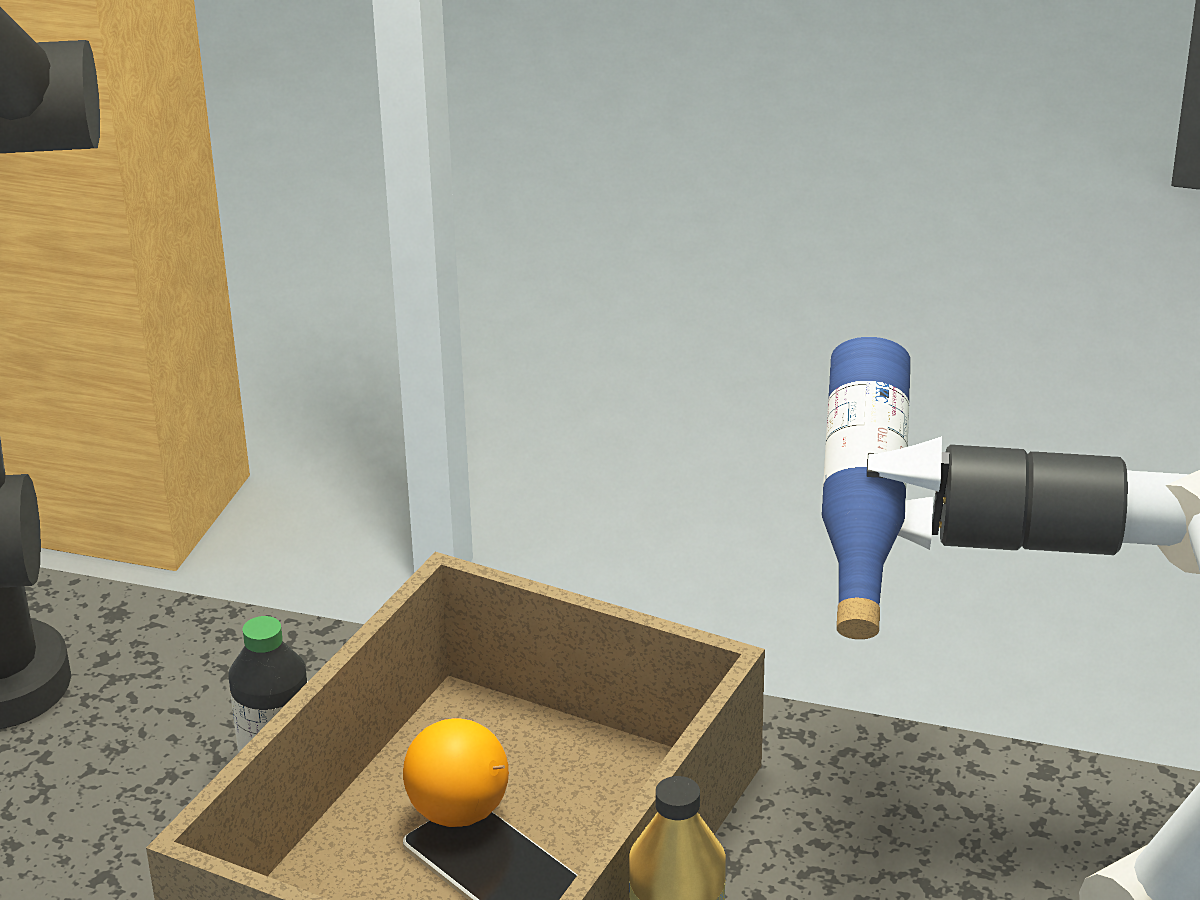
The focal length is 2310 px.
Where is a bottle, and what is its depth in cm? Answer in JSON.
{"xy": [848, 490], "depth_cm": 164.9}
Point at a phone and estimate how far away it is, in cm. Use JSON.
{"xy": [489, 861], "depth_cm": 176.9}
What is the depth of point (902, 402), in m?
1.700
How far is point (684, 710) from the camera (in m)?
1.864
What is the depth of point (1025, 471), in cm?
164.1
